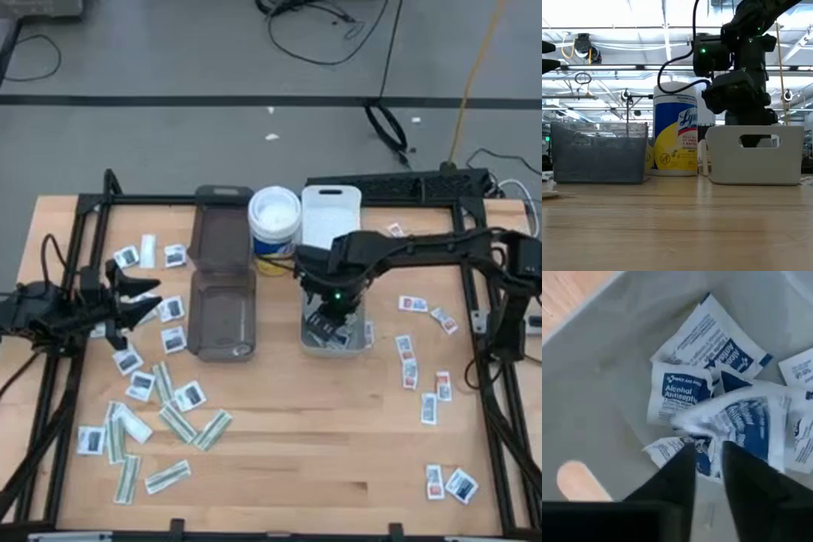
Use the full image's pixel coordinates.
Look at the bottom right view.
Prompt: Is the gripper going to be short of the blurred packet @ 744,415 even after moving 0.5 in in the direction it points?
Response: yes

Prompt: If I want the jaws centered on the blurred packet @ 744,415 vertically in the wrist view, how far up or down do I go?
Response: Shift 0.3 in up to line up.

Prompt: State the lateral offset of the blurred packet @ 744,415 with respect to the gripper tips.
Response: Best guess: 0.8 in right.

